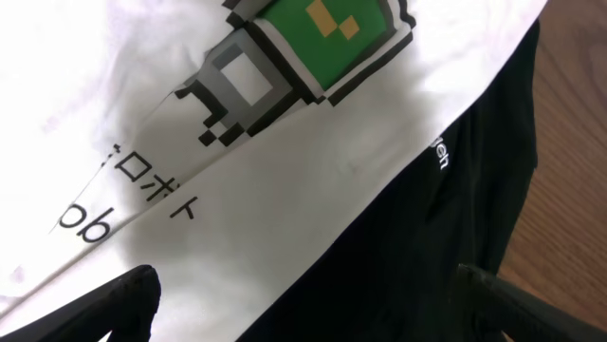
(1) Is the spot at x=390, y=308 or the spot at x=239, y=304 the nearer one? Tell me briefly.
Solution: The spot at x=239, y=304.
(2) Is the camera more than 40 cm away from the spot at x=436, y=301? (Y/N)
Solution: N
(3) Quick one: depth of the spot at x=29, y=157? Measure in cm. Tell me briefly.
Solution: The spot at x=29, y=157 sits about 12.3 cm away.
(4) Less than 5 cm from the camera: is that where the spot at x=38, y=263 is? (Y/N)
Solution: N
